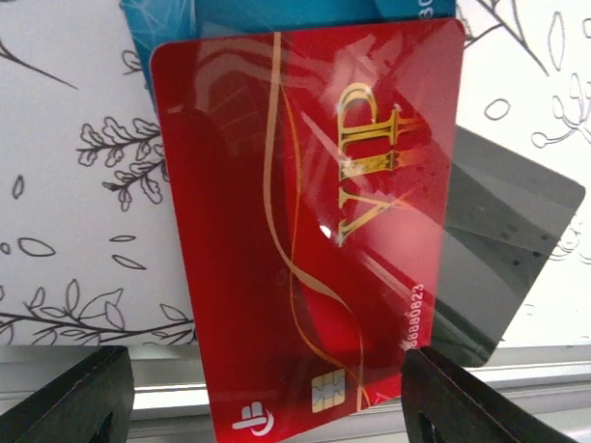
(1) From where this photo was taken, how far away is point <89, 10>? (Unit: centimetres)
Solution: The camera is separated from point <89, 10> by 5 cm.
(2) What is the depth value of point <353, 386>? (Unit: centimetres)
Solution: In this image, the depth of point <353, 386> is roughly 10 cm.
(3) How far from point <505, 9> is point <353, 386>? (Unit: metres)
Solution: The segment joining point <353, 386> and point <505, 9> has a length of 0.08 m.
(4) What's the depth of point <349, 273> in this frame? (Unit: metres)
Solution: Measured from the camera, point <349, 273> is 0.08 m away.
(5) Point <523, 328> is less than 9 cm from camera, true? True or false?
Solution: False
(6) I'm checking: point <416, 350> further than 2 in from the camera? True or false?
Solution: True
